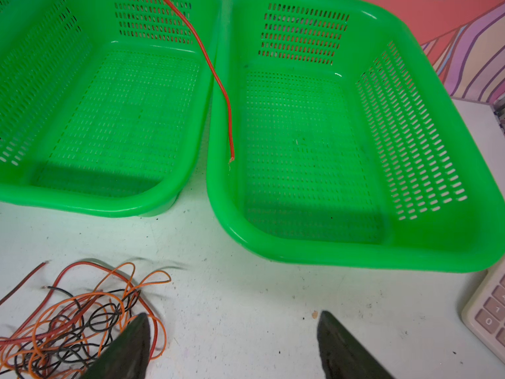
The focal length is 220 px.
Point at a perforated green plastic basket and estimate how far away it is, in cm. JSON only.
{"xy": [358, 180], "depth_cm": 30.7}
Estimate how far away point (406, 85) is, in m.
0.290
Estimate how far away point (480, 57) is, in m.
0.375
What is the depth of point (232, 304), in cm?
23.9
